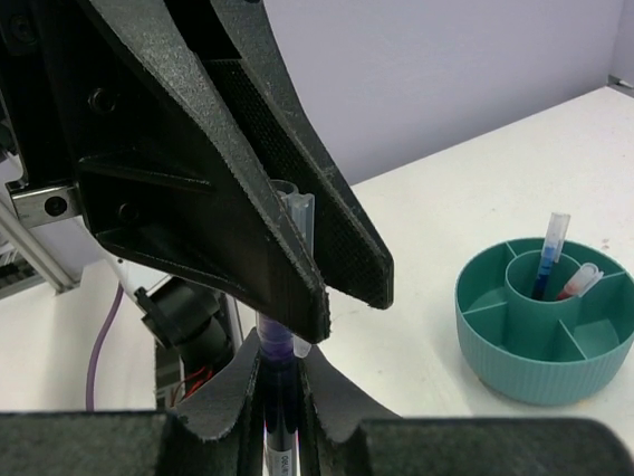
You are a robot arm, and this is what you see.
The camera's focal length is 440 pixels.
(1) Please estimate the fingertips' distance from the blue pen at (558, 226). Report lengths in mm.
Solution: 330 mm
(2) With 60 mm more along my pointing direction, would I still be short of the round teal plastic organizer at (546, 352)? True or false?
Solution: true
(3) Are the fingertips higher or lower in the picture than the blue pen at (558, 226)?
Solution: lower
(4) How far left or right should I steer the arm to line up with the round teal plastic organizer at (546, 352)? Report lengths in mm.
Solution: right 243 mm
